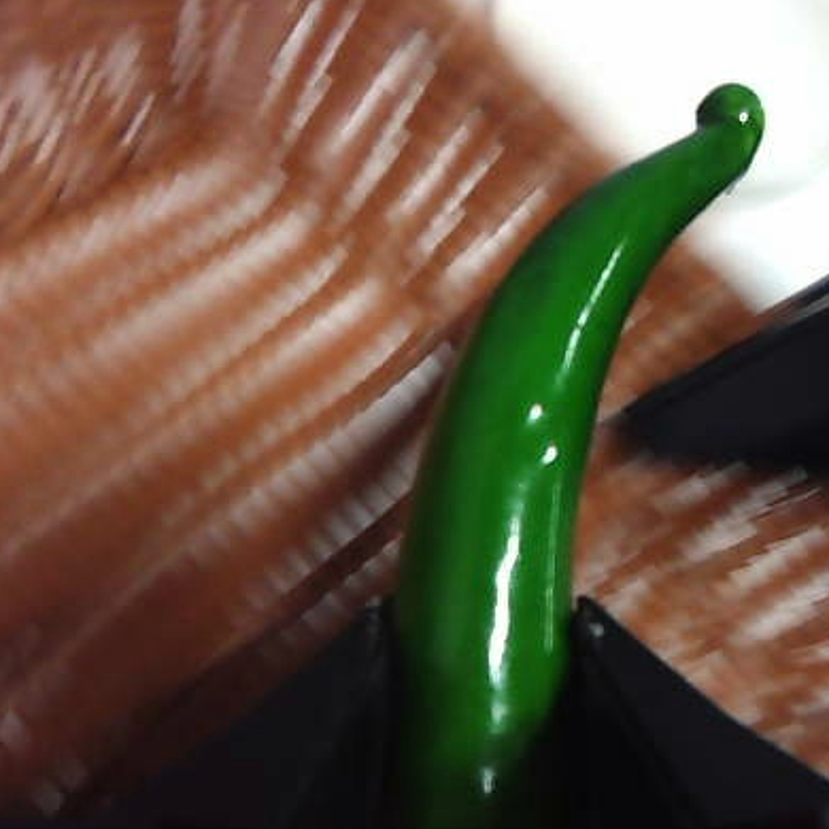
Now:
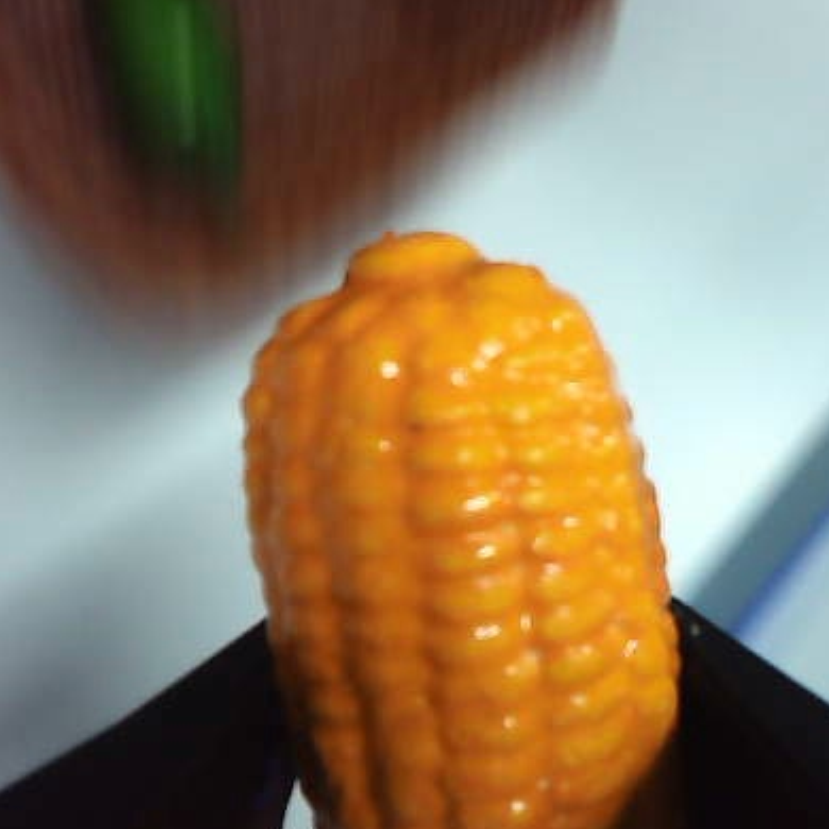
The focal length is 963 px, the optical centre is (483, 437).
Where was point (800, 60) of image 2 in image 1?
out of view
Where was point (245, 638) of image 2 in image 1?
on the gripper
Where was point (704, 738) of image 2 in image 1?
on the gripper
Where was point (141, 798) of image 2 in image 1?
on the gripper
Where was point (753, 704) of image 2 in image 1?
on the gripper
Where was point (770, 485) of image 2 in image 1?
out of view
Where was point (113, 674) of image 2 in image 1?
out of view
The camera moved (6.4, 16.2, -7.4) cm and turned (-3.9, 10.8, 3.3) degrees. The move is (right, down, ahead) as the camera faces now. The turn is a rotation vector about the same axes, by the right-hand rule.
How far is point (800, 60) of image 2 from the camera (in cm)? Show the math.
In image 1: out of view, so can't triangulate
Depth ≈ 52.6 cm
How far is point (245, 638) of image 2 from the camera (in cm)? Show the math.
In image 1: it moves with the camera, so can't triangulate
Depth ≈ 11.6 cm
